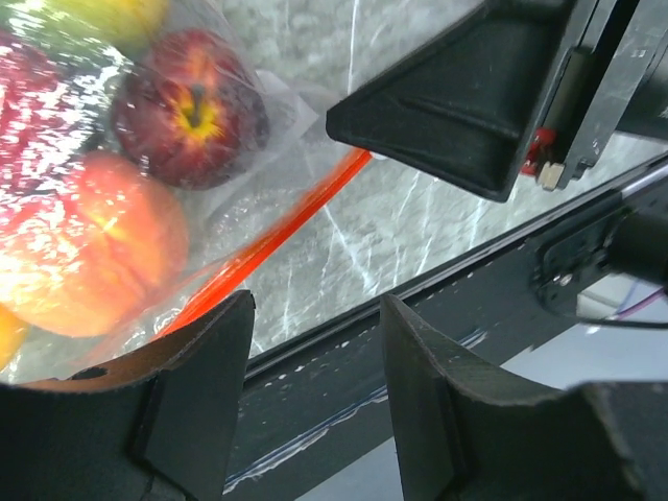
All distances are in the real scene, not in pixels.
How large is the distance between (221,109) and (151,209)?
50 millimetres

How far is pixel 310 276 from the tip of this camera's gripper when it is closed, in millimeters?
131

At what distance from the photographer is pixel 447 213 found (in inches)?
12.31

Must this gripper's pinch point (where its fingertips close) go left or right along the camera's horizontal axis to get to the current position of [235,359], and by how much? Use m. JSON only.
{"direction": "left", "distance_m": 0.023}

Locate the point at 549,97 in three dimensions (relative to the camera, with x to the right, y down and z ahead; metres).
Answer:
(0.069, -0.050, 0.129)

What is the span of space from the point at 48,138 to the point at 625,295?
0.526 m

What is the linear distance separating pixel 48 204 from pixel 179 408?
107 millimetres

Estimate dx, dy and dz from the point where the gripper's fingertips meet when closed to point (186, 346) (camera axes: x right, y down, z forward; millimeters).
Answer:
(-27, 3, -57)

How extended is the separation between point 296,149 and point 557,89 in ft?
0.485

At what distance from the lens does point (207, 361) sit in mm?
96

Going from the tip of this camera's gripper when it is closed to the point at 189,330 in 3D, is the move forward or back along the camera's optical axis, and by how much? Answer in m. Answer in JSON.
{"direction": "back", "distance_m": 0.046}

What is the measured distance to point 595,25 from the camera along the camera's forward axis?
0.114 metres

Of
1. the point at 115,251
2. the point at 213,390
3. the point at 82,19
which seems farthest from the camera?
the point at 115,251

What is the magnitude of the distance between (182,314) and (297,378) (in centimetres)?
12.5

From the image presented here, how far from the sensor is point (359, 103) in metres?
0.162

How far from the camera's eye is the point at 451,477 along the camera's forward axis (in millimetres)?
63

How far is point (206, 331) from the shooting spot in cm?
10.2

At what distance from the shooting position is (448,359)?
87 mm

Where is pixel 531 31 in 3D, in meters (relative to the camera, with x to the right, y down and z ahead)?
(0.063, -0.070, 0.128)

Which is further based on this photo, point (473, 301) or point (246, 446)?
point (473, 301)

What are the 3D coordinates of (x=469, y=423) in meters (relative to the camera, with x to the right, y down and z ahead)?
(0.018, 0.023, 0.054)

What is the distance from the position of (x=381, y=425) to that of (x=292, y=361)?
0.112 metres

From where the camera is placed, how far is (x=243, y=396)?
28.7 centimetres

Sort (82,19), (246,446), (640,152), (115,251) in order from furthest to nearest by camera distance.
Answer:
1. (640,152)
2. (246,446)
3. (115,251)
4. (82,19)

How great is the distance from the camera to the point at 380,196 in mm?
283

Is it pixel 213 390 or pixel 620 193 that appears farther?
pixel 620 193

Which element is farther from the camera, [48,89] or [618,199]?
[618,199]
